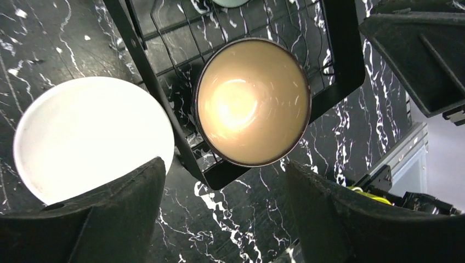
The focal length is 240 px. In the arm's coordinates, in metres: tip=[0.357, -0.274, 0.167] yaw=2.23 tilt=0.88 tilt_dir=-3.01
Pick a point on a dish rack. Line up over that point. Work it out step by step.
Dish rack: pixel (342, 66)
Going straight down, the gripper lands at: (176, 140)
Offset right in the image ~ 0.273 m
Offset up in the image ~ 0.090 m
Image right, in the arm's axes = (cos(yaw), sin(yaw)) = (cos(2.23), sin(2.23)) = (-0.612, 0.790)
Image up, in the arm's axes = (-sin(yaw), cos(yaw)) = (-0.790, -0.612)
Move = offset right * image right + offset up * image up = 0.273 * (-0.612, 0.790) + 0.090 * (-0.790, -0.612) = (-0.238, 0.161) m
Target = tip + move = (0.357, -0.274) + (-0.238, 0.161) = (0.119, -0.113) m
Distance to move = sqrt((-0.238)**2 + 0.161**2) = 0.287 m
Lined up to begin with (within 0.02 m)? 0.287 >= 0.02, so no
